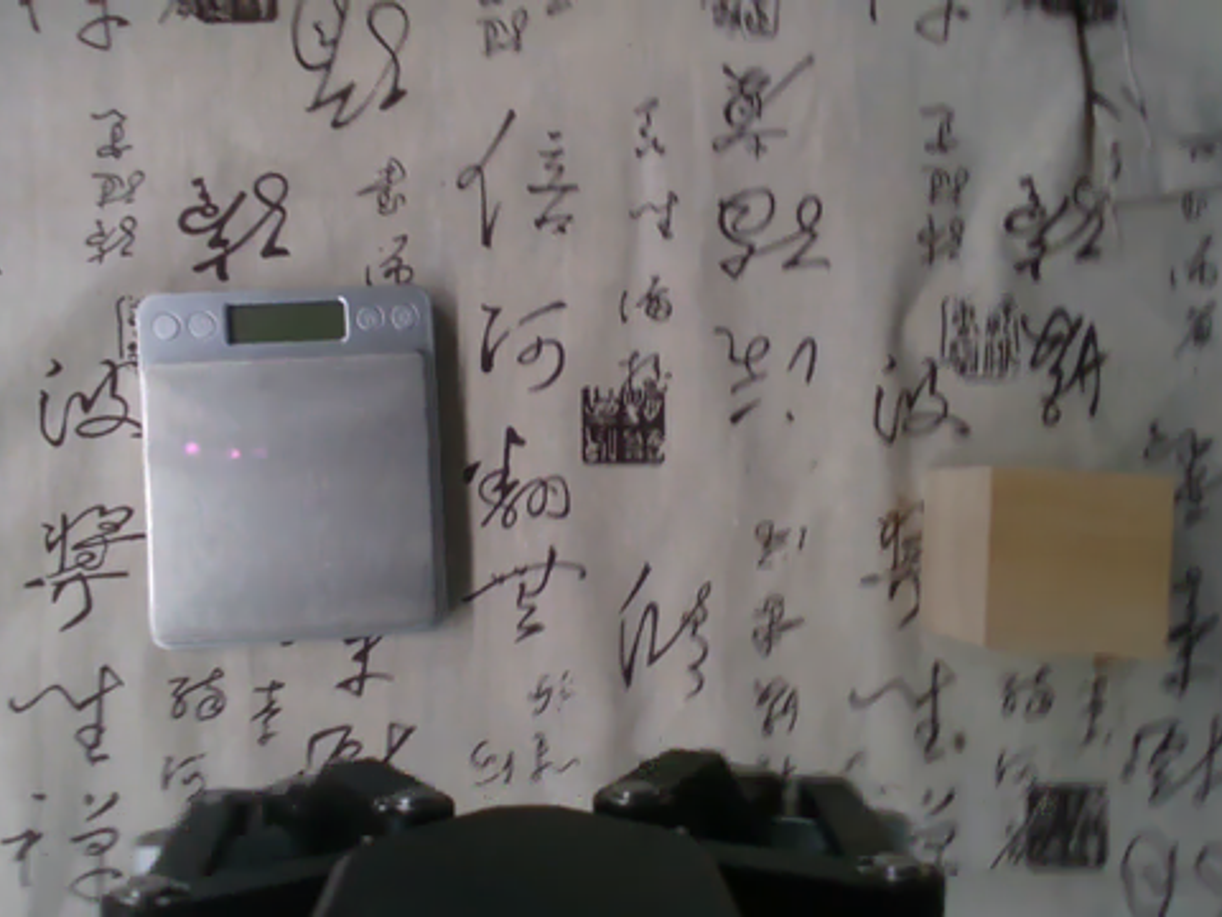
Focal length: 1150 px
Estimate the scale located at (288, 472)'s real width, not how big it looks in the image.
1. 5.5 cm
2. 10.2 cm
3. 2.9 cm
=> 2
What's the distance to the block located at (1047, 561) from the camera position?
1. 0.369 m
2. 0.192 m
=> 1
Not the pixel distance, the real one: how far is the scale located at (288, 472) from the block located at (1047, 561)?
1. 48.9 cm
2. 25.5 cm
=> 2
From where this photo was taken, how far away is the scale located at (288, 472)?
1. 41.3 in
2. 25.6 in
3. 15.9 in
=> 3
